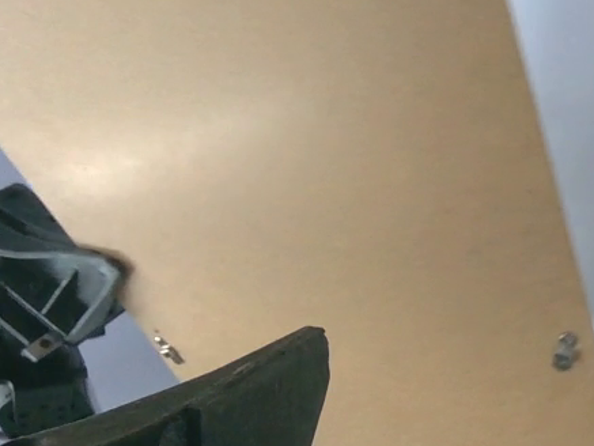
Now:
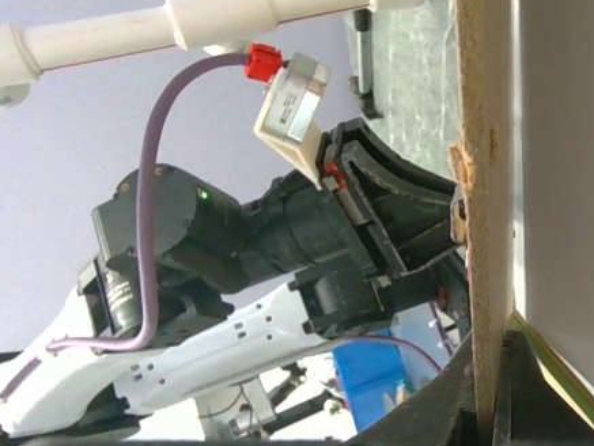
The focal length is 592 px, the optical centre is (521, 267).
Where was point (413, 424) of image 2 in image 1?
on the gripper
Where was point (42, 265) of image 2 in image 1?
hidden
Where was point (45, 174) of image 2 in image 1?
hidden
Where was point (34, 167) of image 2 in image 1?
hidden
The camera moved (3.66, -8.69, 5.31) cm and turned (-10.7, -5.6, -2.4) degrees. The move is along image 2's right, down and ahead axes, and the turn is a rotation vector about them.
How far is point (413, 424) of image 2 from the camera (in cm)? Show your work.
Same point in image 1: it moves with the camera, so can't triangulate
Depth ~ 8.5 cm
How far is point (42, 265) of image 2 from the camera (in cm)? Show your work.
Same point in image 1: hidden, so can't triangulate
Depth ~ 74.4 cm
